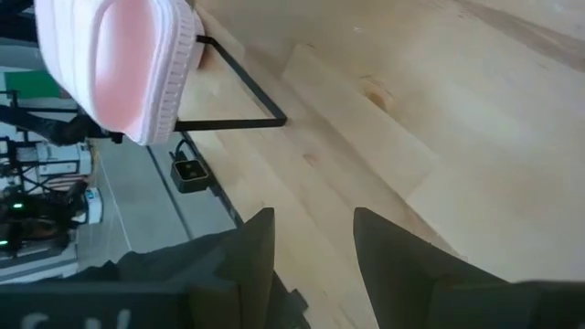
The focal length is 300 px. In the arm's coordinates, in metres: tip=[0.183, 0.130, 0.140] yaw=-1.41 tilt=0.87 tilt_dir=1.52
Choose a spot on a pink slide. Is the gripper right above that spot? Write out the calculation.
Pink slide: at (121, 49)
Going straight down, the gripper lands at: (467, 166)
Error right in the picture ≈ -0.112 m
Error up in the picture ≈ 0.070 m
Picture right, in the arm's axes = (cos(yaw), sin(yaw)) = (cos(-1.41), sin(-1.41)) = (0.160, -0.987)
Picture up, in the arm's axes = (-sin(yaw), cos(yaw)) = (0.987, 0.160)
Move = error right * picture right + error up * picture up = -0.112 * (0.160, -0.987) + 0.070 * (0.987, 0.160) = (0.051, 0.122) m
New position = tip + move = (0.183, 0.130) + (0.051, 0.122) = (0.234, 0.252) m
Distance to move = sqrt(0.051^2 + 0.122^2) = 0.132 m
Lined up (within 0.02 m)? 0.132 >= 0.02, so no
